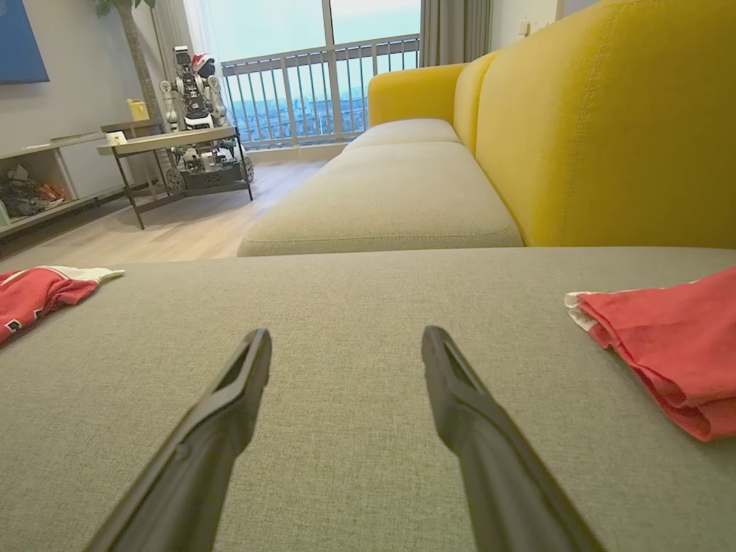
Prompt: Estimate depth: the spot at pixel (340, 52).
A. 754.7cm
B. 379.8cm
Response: B

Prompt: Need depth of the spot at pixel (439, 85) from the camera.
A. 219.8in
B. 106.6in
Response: B

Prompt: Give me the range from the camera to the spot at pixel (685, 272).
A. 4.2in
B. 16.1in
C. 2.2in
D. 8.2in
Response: B

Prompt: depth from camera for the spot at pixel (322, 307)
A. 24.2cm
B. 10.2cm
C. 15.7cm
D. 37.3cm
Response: D

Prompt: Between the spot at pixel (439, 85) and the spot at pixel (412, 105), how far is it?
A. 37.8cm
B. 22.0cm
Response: B

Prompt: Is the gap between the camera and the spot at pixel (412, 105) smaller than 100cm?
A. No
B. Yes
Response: A

